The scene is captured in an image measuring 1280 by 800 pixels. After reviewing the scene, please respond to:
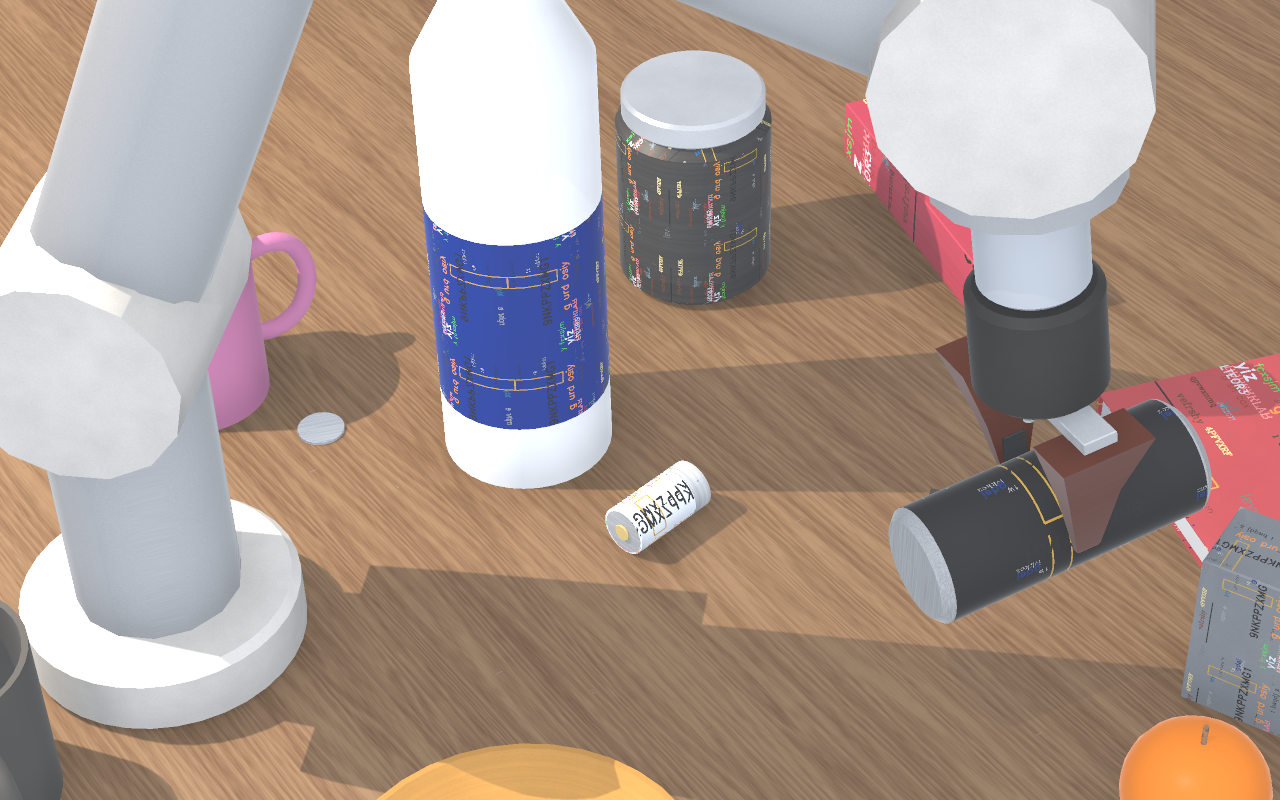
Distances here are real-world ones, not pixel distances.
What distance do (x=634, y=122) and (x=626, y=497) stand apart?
0.21 metres

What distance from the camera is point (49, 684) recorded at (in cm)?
118.6

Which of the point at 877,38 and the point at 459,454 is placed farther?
the point at 459,454

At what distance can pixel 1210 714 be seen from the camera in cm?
117.1

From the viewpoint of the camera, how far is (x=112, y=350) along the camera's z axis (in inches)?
41.02

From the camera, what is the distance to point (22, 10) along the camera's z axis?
5.514 ft

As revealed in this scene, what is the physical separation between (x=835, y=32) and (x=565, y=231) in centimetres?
31.9

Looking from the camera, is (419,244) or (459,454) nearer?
(459,454)

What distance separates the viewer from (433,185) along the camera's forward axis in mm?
1202

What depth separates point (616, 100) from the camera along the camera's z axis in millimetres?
1580

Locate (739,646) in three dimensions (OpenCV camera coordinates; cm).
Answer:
(4.8, 11.8, 121.2)

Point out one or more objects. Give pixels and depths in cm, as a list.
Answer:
- jar [694,177]: 135.5 cm
- battery [658,507]: 125.5 cm

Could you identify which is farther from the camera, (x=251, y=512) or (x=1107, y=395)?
(x=1107, y=395)

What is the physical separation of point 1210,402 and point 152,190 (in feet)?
1.92

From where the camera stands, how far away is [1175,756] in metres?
1.07

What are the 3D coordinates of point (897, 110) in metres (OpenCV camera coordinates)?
(0.092, -0.104, 0.909)

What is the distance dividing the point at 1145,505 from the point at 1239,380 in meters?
0.28

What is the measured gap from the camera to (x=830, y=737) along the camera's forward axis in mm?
1166
